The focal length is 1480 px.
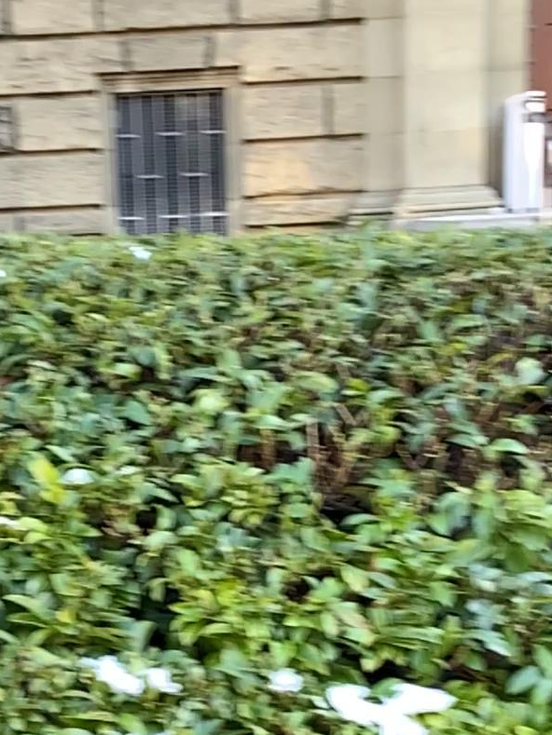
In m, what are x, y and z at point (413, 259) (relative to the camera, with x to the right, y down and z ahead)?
(0.30, -0.23, 3.34)

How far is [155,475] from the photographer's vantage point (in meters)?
2.63

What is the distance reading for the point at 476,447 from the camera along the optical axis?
2732mm

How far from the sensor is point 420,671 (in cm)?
227

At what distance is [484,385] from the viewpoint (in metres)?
2.83

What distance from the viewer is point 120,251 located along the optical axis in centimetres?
346

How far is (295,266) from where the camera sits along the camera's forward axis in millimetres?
3316

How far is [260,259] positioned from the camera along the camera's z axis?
3354 mm

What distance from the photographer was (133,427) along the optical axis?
8.95 ft

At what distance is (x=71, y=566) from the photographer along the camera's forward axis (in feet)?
7.82
